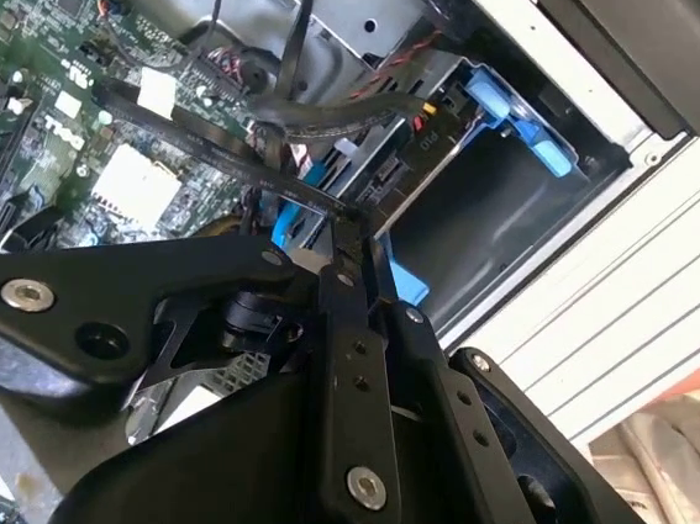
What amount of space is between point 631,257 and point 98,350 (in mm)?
395

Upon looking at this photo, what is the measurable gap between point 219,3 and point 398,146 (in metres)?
0.166

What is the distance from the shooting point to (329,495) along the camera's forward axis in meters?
0.060

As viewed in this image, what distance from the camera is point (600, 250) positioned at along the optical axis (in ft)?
1.222

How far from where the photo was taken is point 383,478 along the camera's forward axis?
0.218 feet

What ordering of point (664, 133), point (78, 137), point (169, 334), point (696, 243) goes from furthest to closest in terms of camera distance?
1. point (696, 243)
2. point (78, 137)
3. point (664, 133)
4. point (169, 334)

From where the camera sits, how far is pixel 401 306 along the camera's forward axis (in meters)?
0.125

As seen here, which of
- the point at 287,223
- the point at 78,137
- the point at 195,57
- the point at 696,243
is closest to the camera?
the point at 287,223

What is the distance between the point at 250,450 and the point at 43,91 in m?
0.313

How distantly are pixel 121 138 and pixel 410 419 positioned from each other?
11.34 inches

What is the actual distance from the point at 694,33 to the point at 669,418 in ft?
2.114

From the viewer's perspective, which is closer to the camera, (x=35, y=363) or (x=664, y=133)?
(x=35, y=363)

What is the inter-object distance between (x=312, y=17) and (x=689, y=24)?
0.446ft

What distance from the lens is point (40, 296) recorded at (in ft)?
0.223

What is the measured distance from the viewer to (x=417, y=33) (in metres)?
0.212

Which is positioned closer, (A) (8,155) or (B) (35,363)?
(B) (35,363)

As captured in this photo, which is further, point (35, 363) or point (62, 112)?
point (62, 112)

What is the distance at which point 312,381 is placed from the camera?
0.277 feet

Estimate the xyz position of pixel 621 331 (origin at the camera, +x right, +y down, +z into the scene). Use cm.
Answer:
(22.3, 5.7, 40.4)

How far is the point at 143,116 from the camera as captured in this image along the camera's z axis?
0.476 feet

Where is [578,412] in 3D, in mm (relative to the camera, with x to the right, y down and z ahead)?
(207, 137, 444)

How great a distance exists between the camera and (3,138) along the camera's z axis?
29.1 cm

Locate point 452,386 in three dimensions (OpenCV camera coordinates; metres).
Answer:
(0.020, 0.024, 0.094)
